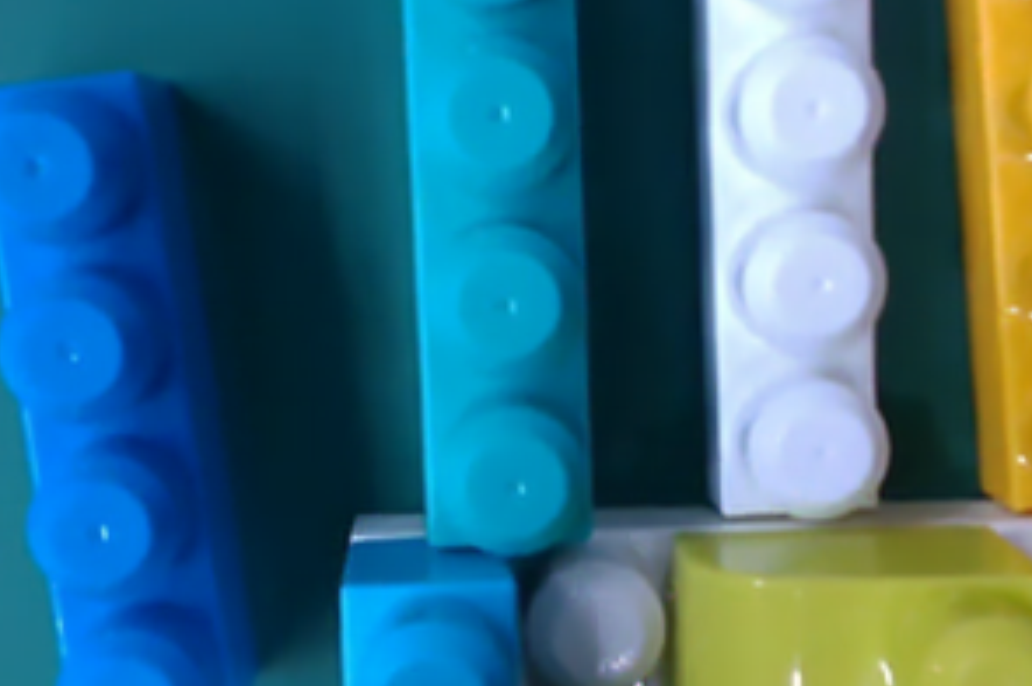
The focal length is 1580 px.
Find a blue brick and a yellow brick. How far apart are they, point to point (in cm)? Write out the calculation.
Blue brick: pixel (75, 138), depth ≈ 26.6 cm
Yellow brick: pixel (876, 677), depth ≈ 27.5 cm
Gap in the image plane ≈ 16.5 cm
Depth gap = 27.5 - 26.6 = 0.9 cm
Straight-line distance = √(gap in the image plane² + depth gap²) = √(16.5² + 0.9²) = 16.5 cm
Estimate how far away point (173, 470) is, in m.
0.288
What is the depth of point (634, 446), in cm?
33.3
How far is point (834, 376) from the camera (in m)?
0.301
